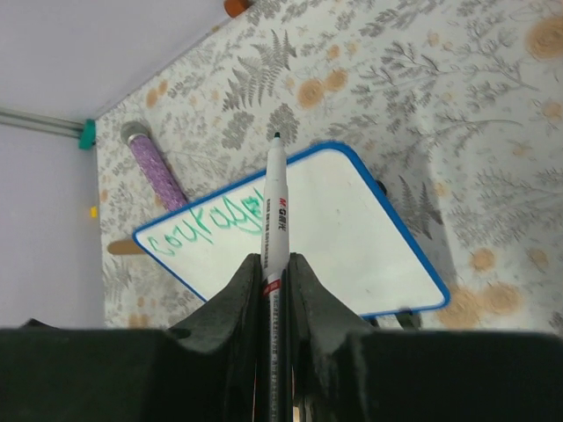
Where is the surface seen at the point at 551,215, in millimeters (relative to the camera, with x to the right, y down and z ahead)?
(238, 4, 335)

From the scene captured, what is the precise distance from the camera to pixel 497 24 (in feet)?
1.215

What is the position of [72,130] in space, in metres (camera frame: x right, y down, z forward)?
(-0.520, -0.200, 0.936)

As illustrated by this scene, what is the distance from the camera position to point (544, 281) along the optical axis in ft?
1.099

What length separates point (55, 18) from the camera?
58.0cm

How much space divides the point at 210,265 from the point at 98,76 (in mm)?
532

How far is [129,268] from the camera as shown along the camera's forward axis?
0.766m

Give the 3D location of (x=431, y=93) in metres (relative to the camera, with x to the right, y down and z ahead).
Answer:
(0.160, -0.125, 0.407)

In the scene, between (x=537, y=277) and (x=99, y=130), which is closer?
(x=537, y=277)

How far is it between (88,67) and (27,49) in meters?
0.098

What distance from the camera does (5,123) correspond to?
82.6 cm

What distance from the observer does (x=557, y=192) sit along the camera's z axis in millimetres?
333

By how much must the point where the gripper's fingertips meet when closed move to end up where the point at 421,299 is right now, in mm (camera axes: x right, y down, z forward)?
(138, 65, 218)

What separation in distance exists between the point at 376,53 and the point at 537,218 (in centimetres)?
25.1

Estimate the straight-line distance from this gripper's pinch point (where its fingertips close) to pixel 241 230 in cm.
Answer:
23.0

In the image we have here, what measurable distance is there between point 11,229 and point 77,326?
0.261 m

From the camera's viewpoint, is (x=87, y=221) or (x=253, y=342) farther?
(x=87, y=221)

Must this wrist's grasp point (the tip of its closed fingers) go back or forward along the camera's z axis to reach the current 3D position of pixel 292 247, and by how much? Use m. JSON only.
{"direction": "forward", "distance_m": 0.220}

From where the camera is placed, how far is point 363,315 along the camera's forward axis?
41.4cm

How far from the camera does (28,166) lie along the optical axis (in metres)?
0.852

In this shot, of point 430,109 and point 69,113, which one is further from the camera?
point 69,113

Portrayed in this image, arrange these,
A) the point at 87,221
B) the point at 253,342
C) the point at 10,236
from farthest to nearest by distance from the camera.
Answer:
the point at 87,221, the point at 10,236, the point at 253,342

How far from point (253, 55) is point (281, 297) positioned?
0.534 meters

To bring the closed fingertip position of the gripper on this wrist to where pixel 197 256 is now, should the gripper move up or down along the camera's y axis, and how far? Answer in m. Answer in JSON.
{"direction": "down", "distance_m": 0.032}

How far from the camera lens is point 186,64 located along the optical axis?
2.241 ft

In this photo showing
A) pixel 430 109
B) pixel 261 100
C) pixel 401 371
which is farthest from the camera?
pixel 261 100

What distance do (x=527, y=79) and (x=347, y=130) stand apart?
0.188m
